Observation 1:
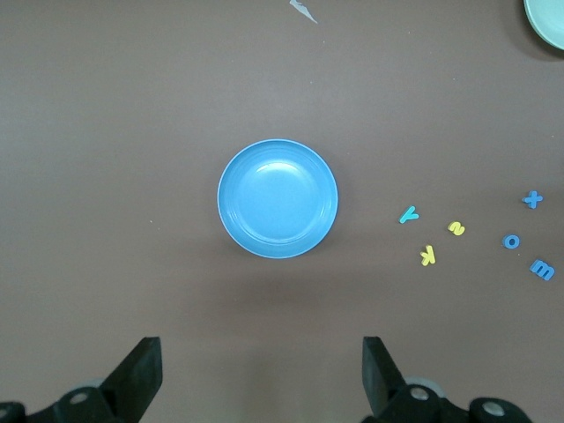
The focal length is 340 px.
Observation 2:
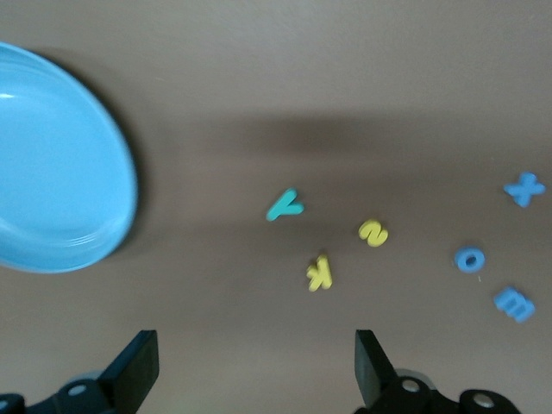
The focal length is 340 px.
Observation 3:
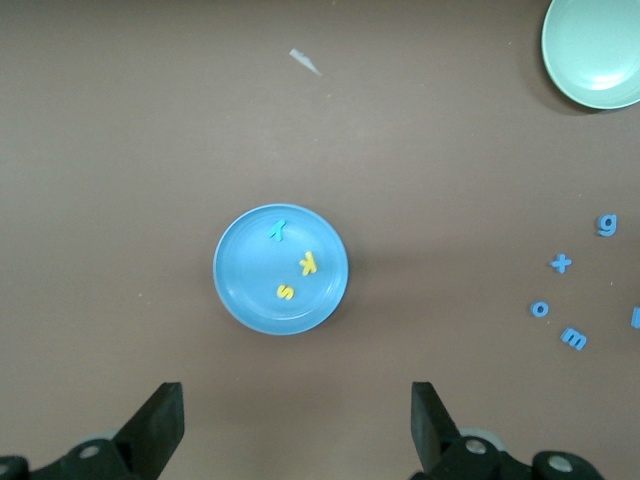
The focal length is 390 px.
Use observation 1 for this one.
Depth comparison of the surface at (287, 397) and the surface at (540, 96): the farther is the surface at (287, 397).
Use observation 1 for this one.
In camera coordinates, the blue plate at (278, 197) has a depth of 57.9 centimeters.
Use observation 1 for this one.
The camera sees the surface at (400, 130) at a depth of 56.4 centimeters.
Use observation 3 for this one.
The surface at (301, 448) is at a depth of 64.0 centimeters.
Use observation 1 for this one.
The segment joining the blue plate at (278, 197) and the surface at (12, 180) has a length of 46.4 centimeters.
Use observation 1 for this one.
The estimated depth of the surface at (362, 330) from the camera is 61.9 centimeters.
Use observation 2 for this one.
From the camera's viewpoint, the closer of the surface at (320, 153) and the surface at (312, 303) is the surface at (320, 153).
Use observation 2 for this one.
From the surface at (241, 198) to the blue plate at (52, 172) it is 16.8 centimeters.
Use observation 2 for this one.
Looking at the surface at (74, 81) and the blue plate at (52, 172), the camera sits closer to the surface at (74, 81).
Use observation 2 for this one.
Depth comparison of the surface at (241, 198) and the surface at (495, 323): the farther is the surface at (495, 323).
